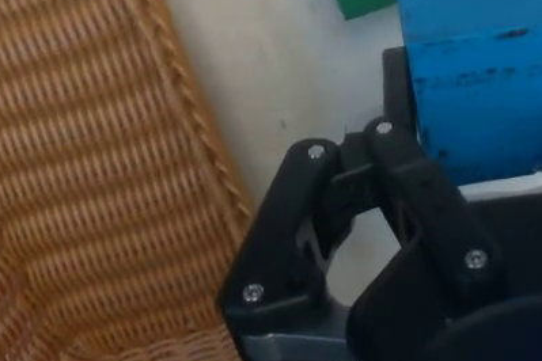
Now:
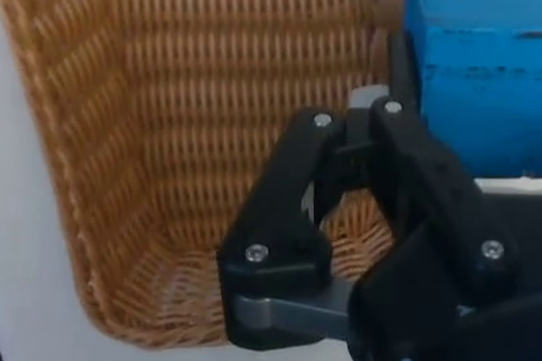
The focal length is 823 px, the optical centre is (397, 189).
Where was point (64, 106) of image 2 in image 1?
out of view
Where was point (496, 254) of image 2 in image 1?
moved
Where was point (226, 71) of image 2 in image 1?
[73, 194]
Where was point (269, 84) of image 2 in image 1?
[114, 197]
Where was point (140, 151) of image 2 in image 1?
[27, 279]
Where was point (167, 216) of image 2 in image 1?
[71, 330]
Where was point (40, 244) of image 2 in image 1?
out of view
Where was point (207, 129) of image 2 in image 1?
[76, 248]
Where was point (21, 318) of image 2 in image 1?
out of view
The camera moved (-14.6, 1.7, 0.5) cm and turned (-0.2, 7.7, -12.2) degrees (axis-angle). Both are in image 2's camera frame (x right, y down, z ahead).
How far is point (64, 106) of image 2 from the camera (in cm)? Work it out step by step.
Same point in image 1: out of view, so can't triangulate
Depth ≈ 38.7 cm
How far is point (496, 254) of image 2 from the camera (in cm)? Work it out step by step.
Same point in image 1: it moved, so can't triangulate
Depth ≈ 13.7 cm
